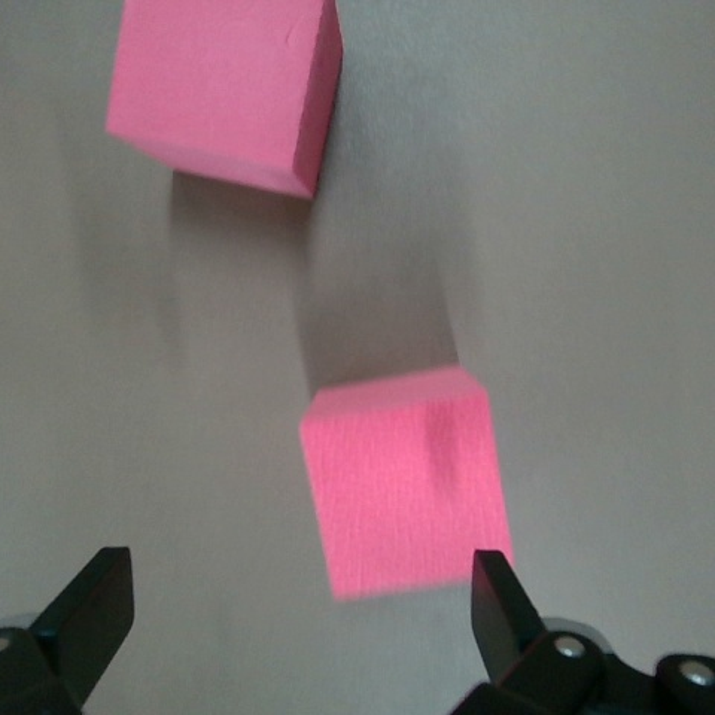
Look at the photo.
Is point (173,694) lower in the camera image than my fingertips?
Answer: yes
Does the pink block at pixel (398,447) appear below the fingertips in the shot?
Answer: no
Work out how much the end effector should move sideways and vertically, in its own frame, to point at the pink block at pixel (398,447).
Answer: 1.1in to the right, 1.3in up
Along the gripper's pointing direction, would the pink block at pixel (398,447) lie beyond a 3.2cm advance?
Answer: no
